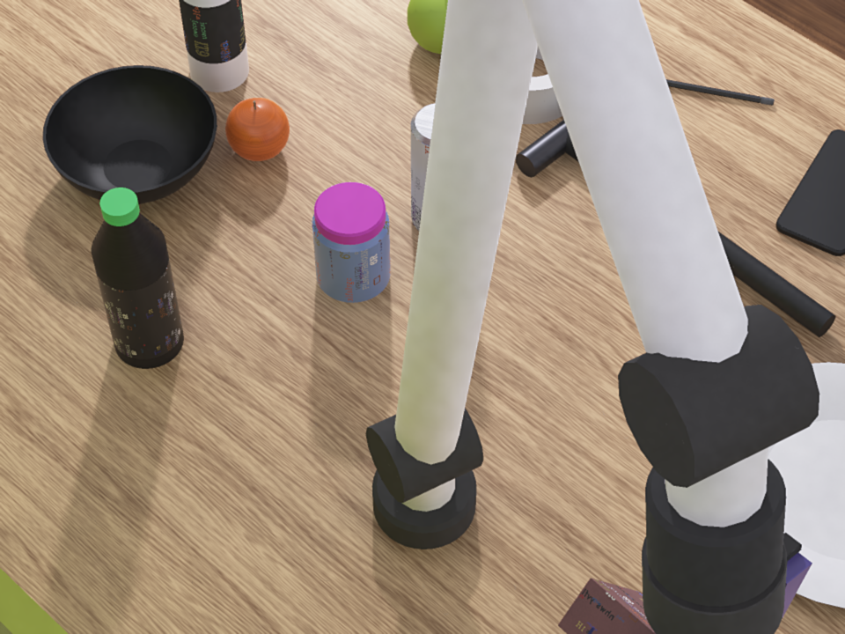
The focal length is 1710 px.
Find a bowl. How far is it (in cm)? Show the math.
Location: (130, 132)
Edge pixels: (44, 124), (213, 142)
Size in the image = √((213 - 44)² + (142 - 124)²) = 170 px
Real size ≈ 16.0 cm
Depth = focal length · real size / size in the image = 1710 · 16.0 / 170 = 160.9 cm
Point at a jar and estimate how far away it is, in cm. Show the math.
Location: (351, 242)
Edge pixels: (347, 182), (355, 302)
Size in the image = √((355 - 347)² + (302 - 182)²) = 120 px
Real size ≈ 11.2 cm
Depth = focal length · real size / size in the image = 1710 · 11.2 / 120 = 159.6 cm
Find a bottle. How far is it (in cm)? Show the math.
Location: (136, 283)
Edge pixels: (100, 286), (171, 269)
Size in the image = √((171 - 100)² + (286 - 269)²) = 73 px
Real size ≈ 6.1 cm
Depth = focal length · real size / size in the image = 1710 · 6.1 / 73 = 142.9 cm
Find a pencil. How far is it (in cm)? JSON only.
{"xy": [720, 92], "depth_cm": 171.4}
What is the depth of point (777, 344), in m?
0.803
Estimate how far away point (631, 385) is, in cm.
82.2
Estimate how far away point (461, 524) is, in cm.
140.1
